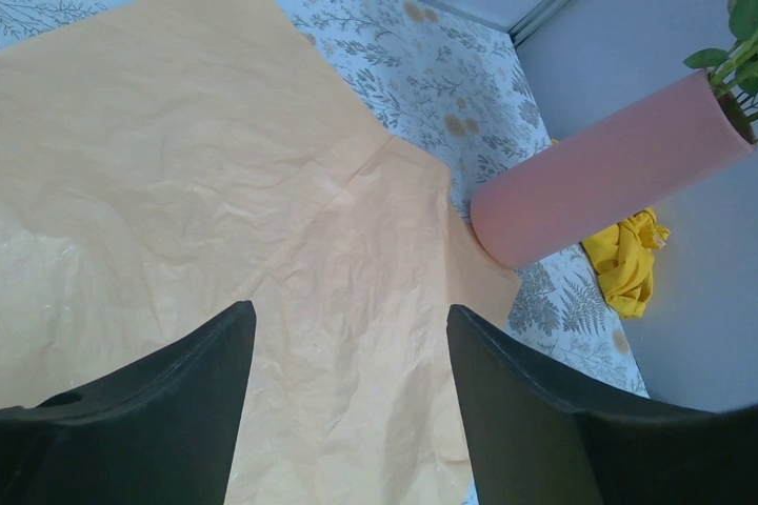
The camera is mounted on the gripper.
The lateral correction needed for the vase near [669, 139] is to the right.
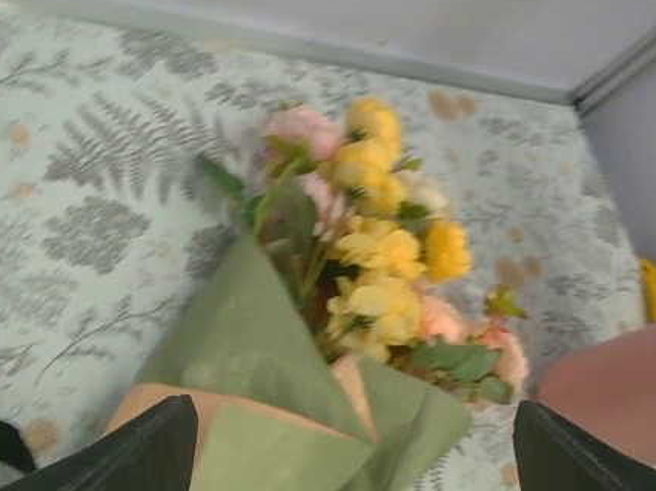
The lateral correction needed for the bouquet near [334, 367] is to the left.
